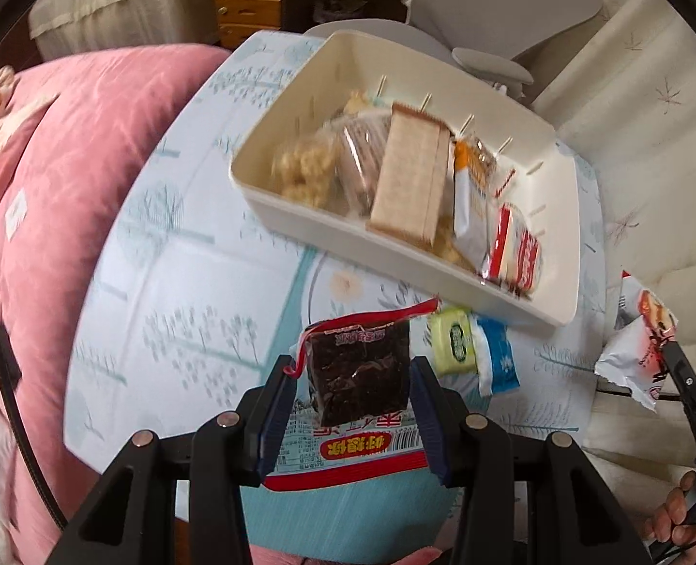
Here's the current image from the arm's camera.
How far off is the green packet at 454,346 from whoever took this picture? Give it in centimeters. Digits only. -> 25.2
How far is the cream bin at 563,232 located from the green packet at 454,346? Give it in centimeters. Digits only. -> 16.8
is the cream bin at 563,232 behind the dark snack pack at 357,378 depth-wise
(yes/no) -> yes
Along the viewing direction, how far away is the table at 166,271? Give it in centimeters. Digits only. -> 24.3
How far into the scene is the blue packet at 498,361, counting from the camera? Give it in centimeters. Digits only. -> 24.1
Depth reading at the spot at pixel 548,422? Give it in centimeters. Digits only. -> 27.0
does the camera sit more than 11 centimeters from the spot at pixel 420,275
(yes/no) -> yes
